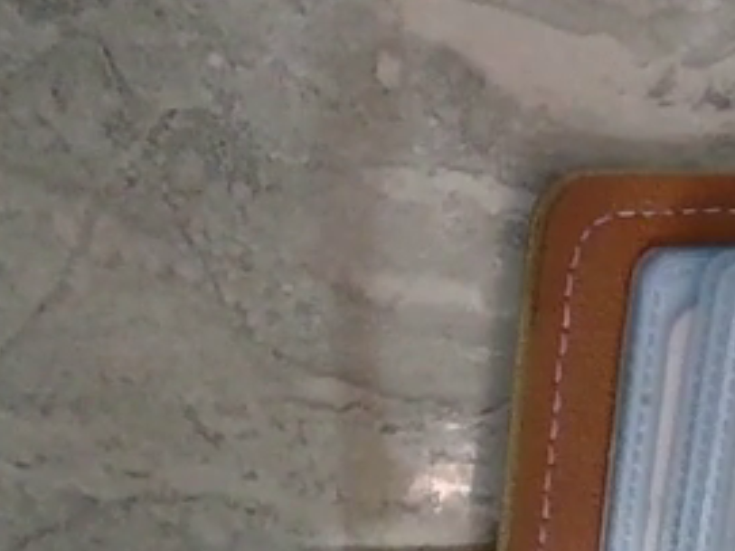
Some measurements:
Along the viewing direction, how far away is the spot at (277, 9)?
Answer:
Maybe 9.1 centimeters.
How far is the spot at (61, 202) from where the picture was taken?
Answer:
It's roughly 9.0 centimeters from the lens.
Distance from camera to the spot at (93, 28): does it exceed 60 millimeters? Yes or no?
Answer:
Yes.
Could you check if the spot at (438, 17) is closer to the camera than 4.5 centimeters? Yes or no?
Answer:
No.
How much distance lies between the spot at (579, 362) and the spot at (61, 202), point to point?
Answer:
Around 5.0 centimeters.
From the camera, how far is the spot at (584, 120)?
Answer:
The depth is 10.1 centimeters.
